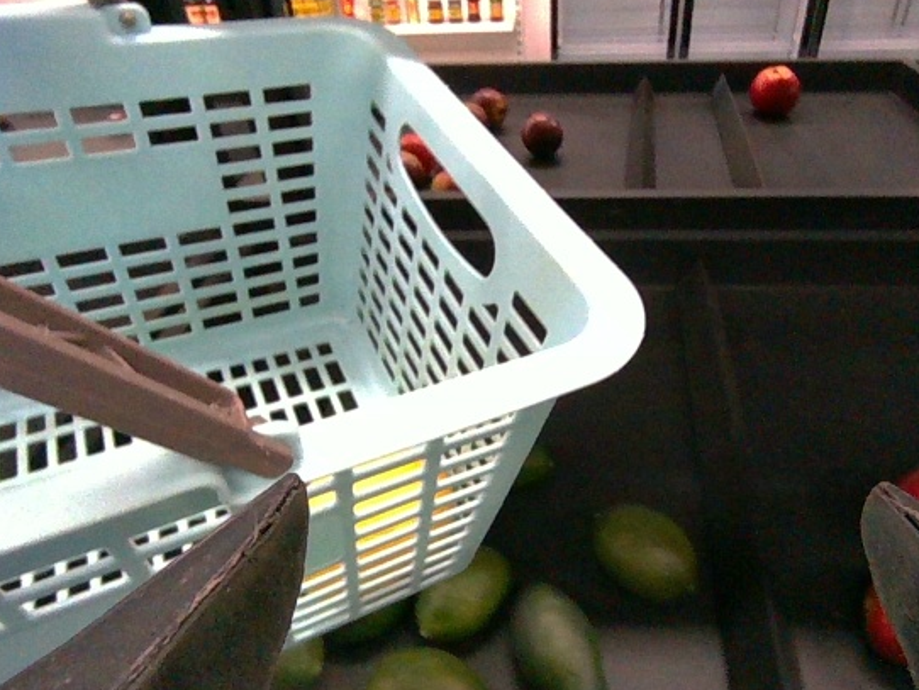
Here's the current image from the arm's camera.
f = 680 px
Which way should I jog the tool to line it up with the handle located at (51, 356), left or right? left
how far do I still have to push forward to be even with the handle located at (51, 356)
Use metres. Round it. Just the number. 0.04
